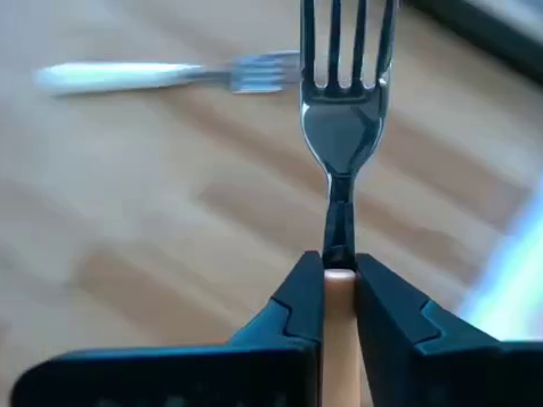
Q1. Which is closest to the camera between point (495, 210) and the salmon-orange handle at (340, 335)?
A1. The salmon-orange handle at (340, 335).

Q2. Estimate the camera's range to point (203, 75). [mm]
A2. 251 mm.

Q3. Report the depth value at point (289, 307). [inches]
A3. 2.8 in.

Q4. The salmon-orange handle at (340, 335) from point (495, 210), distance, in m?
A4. 0.198 m.

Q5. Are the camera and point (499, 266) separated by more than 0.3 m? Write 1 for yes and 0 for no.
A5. 0

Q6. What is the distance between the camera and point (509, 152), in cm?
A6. 23.0 cm.

